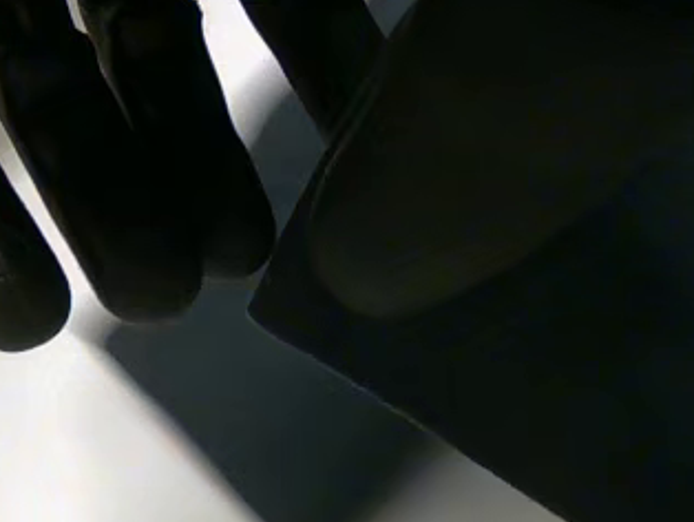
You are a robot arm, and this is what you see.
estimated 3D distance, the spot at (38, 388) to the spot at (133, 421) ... 0.094 m.
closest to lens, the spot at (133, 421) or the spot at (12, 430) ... The spot at (133, 421).
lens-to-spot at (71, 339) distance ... 0.447 m.
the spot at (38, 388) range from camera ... 0.437 m.
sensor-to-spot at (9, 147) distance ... 0.700 m.
